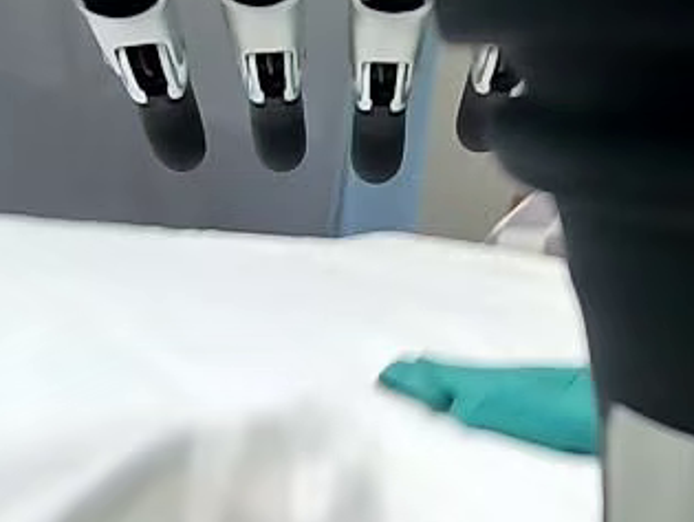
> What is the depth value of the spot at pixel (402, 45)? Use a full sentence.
Looking through the camera, the spot at pixel (402, 45) is about 16.5 cm away.
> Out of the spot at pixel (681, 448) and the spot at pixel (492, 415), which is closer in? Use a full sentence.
Of the spot at pixel (681, 448) and the spot at pixel (492, 415), the shallower in depth is the spot at pixel (681, 448).
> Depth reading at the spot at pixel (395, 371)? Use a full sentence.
The spot at pixel (395, 371) has a depth from the camera of 30.3 cm.
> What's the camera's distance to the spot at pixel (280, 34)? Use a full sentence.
From the viewpoint of this photo, the spot at pixel (280, 34) is 17.0 cm away.
